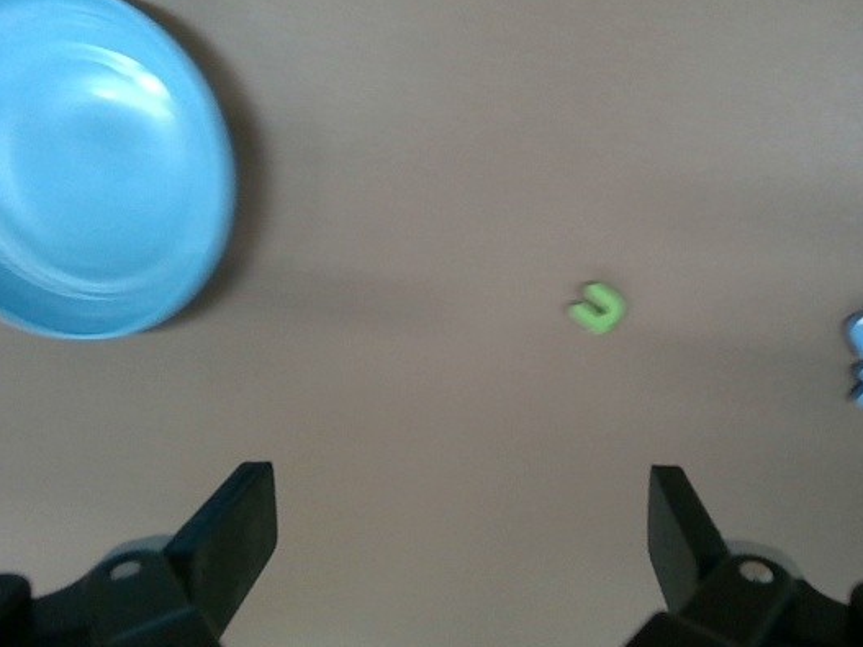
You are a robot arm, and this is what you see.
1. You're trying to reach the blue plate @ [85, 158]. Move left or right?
Left.
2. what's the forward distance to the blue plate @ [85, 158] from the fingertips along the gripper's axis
20.8 centimetres.
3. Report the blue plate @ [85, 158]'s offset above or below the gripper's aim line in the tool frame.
Up: 10.4 centimetres.
